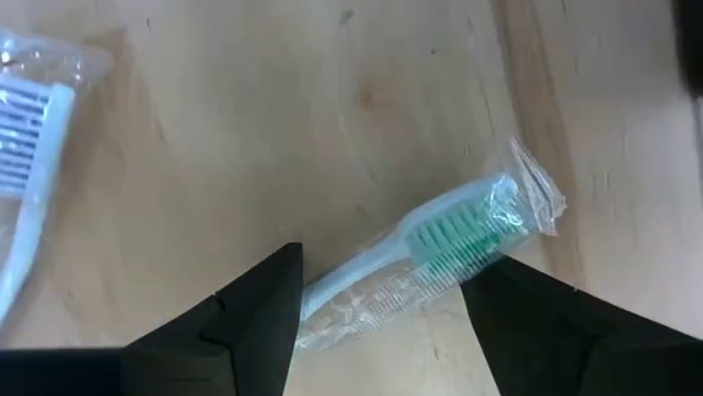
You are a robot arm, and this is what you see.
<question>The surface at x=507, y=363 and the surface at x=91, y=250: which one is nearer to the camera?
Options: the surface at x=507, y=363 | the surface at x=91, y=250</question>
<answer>the surface at x=507, y=363</answer>
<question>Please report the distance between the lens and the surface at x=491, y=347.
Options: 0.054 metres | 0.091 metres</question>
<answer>0.091 metres</answer>
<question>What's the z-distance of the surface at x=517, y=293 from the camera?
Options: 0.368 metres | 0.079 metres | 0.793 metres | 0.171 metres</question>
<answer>0.079 metres</answer>
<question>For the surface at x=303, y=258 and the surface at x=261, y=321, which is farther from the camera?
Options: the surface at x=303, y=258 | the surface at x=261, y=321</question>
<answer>the surface at x=303, y=258</answer>
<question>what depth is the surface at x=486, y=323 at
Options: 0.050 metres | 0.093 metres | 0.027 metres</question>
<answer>0.093 metres</answer>
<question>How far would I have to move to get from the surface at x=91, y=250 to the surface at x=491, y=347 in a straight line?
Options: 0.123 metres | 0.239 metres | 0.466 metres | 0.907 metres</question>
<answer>0.123 metres</answer>
